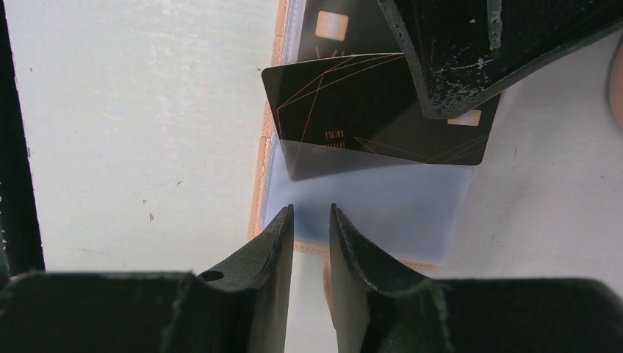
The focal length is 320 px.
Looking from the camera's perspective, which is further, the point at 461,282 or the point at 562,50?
the point at 562,50

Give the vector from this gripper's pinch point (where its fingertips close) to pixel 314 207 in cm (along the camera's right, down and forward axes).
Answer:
(0.2, -0.2, 0.6)

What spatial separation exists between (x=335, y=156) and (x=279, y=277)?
6.9 cm

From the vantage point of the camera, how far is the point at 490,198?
0.164 m

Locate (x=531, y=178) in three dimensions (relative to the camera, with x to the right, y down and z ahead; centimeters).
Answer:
(11.1, 0.1, 16.0)

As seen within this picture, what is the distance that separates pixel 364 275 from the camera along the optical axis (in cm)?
7.3

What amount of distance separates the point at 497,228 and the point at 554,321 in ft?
0.525

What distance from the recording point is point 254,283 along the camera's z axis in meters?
0.065

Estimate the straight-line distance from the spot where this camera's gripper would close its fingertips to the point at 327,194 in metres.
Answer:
0.012

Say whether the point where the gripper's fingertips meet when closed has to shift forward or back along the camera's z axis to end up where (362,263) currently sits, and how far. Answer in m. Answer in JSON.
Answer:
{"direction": "back", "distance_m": 0.067}

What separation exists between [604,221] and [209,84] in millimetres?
217

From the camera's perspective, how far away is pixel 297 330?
0.633ft

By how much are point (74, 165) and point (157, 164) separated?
0.039 metres

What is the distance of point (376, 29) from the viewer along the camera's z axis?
11.8cm

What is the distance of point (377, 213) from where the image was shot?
15.8cm

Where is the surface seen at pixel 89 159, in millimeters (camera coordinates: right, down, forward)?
(-105, -8, 147)

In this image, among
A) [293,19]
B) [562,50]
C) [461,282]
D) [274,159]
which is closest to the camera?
[461,282]

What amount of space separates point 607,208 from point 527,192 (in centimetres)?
4.8

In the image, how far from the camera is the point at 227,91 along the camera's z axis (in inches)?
5.43

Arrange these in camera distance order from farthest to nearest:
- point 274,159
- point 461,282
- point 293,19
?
point 274,159 → point 293,19 → point 461,282

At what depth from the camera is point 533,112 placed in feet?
0.483

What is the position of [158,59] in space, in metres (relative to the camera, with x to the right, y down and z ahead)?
(-0.065, -0.049, 0.132)

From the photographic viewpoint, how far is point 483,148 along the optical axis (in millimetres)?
141

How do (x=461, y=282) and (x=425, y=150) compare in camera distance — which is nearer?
(x=461, y=282)

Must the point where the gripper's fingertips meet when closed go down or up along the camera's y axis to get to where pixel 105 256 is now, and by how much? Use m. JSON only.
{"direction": "down", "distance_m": 0.025}

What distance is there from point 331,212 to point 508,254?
0.363ft
